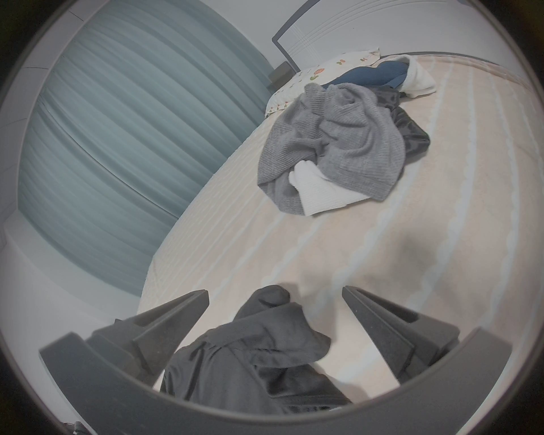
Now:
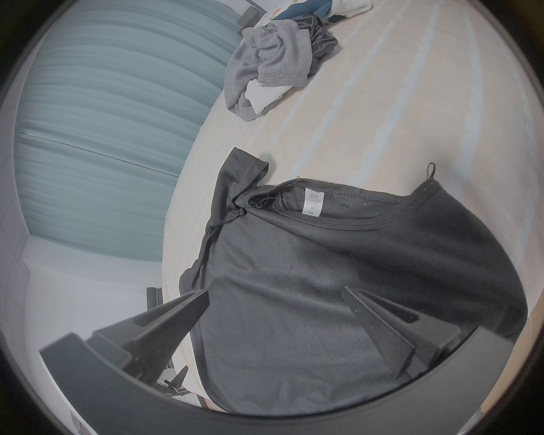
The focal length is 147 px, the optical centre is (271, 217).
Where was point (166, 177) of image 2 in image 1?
[163, 213]
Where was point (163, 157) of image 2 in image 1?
[165, 192]
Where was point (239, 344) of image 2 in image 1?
out of view
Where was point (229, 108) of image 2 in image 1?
[260, 184]
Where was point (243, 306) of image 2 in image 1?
out of view
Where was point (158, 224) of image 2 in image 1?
[144, 258]
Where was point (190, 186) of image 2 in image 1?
[187, 247]
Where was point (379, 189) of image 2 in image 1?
out of view
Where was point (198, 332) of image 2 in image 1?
out of view
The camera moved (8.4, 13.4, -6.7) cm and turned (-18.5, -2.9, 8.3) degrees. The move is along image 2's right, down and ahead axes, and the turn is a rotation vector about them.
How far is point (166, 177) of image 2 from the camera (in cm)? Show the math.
Match in image 1: (163, 213)
Lens distortion: too large to triangulate
Depth by eye: about 133.9 cm
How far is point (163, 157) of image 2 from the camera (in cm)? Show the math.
Match in image 1: (165, 192)
Lens distortion: too large to triangulate
Depth by eye: about 119.8 cm
